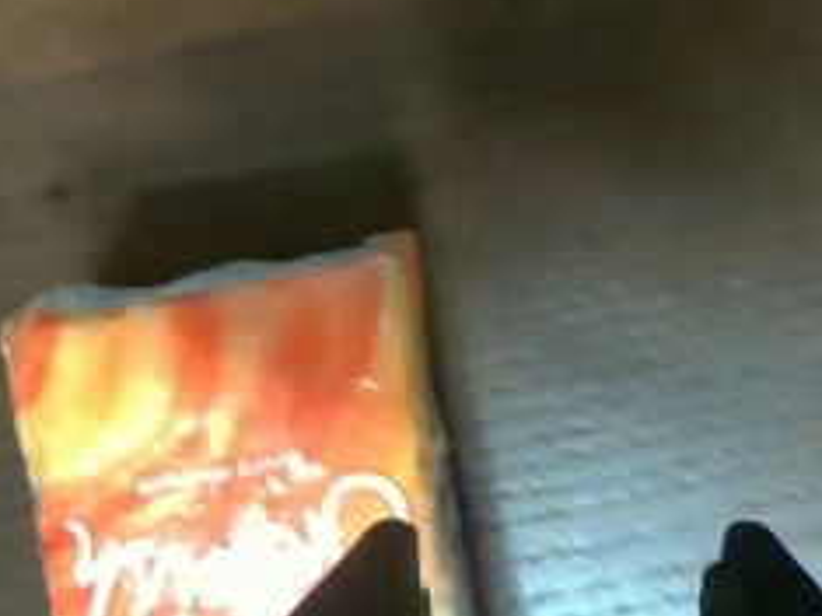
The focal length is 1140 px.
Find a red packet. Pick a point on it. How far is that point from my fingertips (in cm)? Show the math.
Where the fingertips would meet: pixel (543, 586), depth ≈ 9.5 cm
Red packet: pixel (222, 393), depth ≈ 13.4 cm
Ahead = object depth − fingertip depth = 13.4 − 9.5 = 3.9 cm
Right of the fingertips ≈ -3.8 cm
Down from the fingertips ≈ -0.9 cm
Total distance = √(ahead² + right² + down²) = √(3.9² + (-3.8)² + (-0.9)²) = 5.5 cm
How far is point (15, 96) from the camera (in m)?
0.16
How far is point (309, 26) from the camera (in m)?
0.16
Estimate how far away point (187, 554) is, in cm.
13.4
